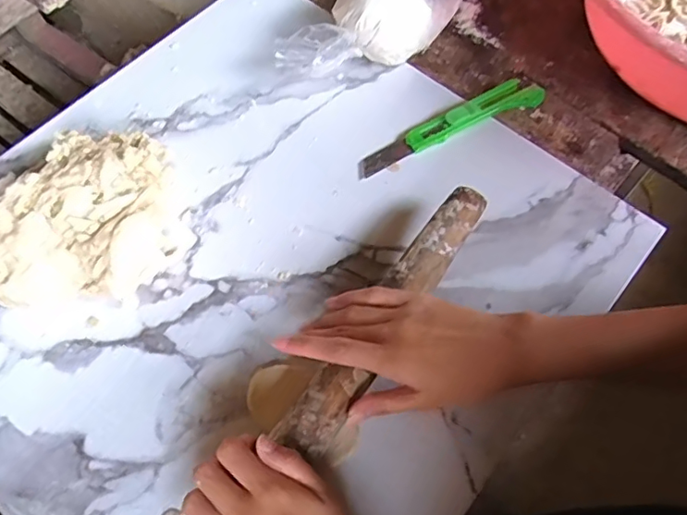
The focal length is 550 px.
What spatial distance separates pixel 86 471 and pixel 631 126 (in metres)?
0.55

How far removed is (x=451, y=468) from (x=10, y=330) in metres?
0.35

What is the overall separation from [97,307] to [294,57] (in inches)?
11.26

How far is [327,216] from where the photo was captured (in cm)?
47.5

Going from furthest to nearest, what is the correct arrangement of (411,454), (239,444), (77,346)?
(77,346) > (411,454) > (239,444)

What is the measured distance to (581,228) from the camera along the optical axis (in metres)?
0.46

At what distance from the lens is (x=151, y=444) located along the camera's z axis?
403 millimetres

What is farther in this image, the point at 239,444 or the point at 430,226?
the point at 430,226

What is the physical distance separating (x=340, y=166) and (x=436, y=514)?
0.29m

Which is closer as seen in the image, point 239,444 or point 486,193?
point 239,444

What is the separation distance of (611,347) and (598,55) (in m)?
0.34

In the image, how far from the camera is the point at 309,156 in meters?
0.51

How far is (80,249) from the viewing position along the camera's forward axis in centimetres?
41.8

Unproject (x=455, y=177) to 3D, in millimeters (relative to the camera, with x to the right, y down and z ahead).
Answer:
(100, -71, 480)

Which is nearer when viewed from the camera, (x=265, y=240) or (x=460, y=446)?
(x=460, y=446)

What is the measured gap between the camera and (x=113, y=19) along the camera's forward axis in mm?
1027

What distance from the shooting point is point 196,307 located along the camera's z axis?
44.5 cm

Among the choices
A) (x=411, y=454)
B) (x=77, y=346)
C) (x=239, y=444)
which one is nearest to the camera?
(x=239, y=444)

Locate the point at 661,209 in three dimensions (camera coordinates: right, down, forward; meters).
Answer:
(0.790, -0.119, 1.317)

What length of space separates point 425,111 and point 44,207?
0.34 meters

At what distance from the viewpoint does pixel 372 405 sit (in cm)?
36.3

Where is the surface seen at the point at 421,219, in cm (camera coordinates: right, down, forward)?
(6.8, -3.3, 47.1)

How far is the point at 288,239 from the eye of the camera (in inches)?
18.36
